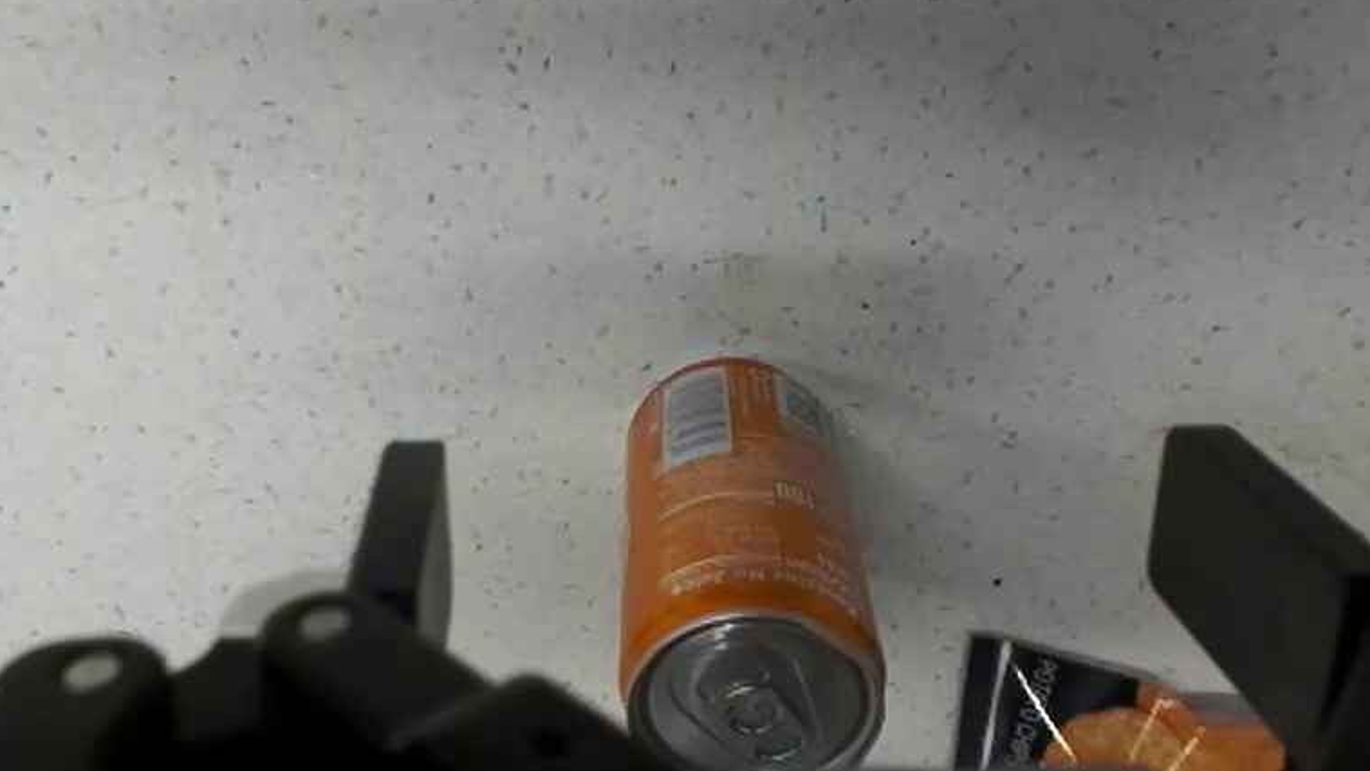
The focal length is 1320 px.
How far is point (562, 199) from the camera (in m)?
0.33
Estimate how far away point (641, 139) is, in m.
0.33
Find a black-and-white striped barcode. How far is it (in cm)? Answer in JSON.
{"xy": [697, 410], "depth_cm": 33.0}
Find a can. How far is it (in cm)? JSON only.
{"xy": [753, 663], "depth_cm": 26.7}
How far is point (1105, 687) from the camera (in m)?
0.39
